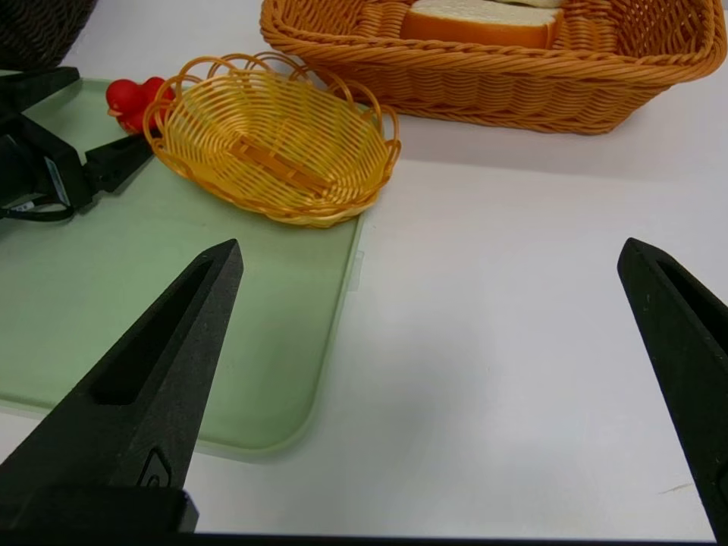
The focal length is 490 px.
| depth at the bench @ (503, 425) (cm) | 27.6 |
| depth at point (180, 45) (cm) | 46.2 |
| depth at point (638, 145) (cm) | 36.3 |
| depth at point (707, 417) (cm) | 7.8 |
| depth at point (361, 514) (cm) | 26.2 |
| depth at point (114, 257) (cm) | 35.6 |
